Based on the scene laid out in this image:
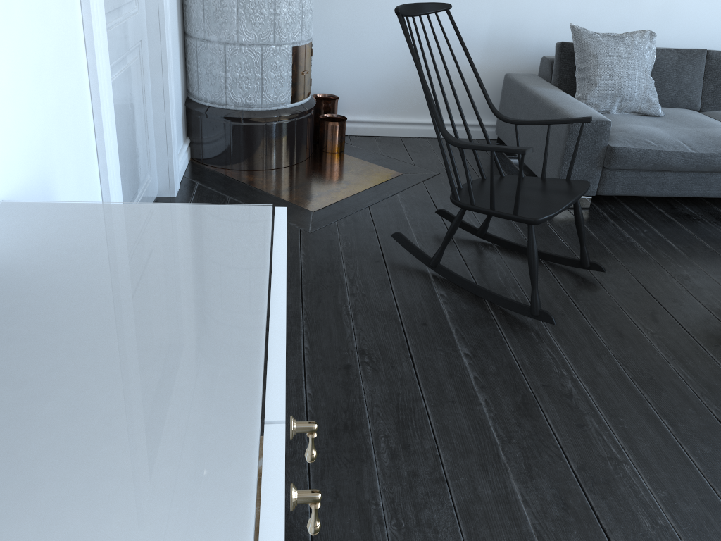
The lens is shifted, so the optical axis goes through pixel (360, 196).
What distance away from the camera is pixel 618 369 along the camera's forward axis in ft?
6.62

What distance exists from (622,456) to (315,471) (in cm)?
83

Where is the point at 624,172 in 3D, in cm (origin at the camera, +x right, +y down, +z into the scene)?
(134, -12, 315)

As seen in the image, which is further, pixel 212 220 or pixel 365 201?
pixel 212 220

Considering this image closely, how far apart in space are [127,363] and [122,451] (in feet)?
4.02

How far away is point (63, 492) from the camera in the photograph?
8.05 metres

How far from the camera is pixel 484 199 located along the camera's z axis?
236cm

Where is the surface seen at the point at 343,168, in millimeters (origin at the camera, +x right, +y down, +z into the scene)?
(-94, -158, 3530)

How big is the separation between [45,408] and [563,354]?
8.50 metres

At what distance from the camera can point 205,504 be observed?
833cm

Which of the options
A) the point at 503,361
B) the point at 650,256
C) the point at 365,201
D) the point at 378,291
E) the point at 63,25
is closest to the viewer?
the point at 63,25

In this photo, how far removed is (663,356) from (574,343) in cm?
30

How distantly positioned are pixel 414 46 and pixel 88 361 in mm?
8338

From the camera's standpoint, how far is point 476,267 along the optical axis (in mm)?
2580

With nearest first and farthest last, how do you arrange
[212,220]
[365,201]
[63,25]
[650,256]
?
[63,25] < [650,256] < [365,201] < [212,220]

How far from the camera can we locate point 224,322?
31.8ft

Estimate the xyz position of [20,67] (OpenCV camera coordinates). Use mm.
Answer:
(-715, -270, 1301)

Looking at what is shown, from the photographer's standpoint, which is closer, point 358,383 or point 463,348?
point 358,383

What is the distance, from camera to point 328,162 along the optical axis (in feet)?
11.8

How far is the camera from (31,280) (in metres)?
9.20

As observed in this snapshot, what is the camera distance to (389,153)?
3825mm

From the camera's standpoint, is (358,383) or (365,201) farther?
(365,201)

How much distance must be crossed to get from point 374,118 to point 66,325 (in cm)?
712
